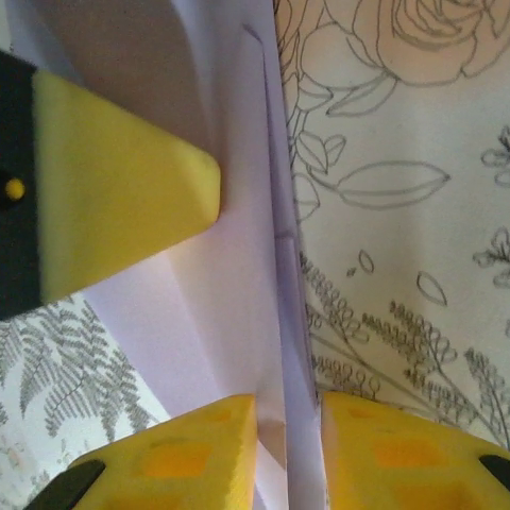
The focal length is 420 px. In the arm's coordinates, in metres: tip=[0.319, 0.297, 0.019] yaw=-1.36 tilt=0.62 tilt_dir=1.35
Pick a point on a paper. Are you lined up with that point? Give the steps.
Paper: pixel (207, 319)
Going straight down, the gripper lands at: (297, 406)
Gap right in the image ≈ -0.027 m
Gap up in the image ≈ 0.016 m
Image right, in the arm's axes = (cos(yaw), sin(yaw)) = (cos(-1.36), sin(-1.36)) = (0.209, -0.978)
Image up, in the arm's axes = (-sin(yaw), cos(yaw)) = (0.978, 0.209)
Move = gap right · image right + gap up · image up = -0.027 · (0.209, -0.978) + 0.016 · (0.978, 0.209) = (0.010, 0.030) m
New position = tip + move = (0.319, 0.297) + (0.010, 0.030) = (0.329, 0.327) m
Length of the move = √(0.010² + 0.030²) = 0.032 m
Lined up (within 0.02 m)? 0.032 ≥ 0.02, so no
